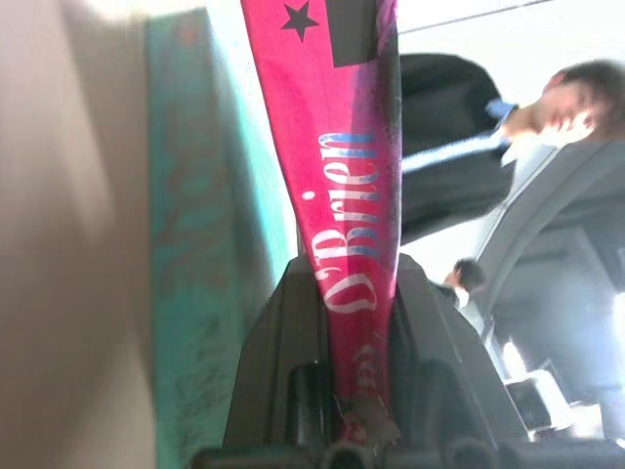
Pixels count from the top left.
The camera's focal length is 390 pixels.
pixel (191, 217) camera range (inches):
4.7
measured depth of pixel (180, 405) (inches):
3.8
larger camera distance pixel (350, 241) or pixel (109, 400):
pixel (109, 400)
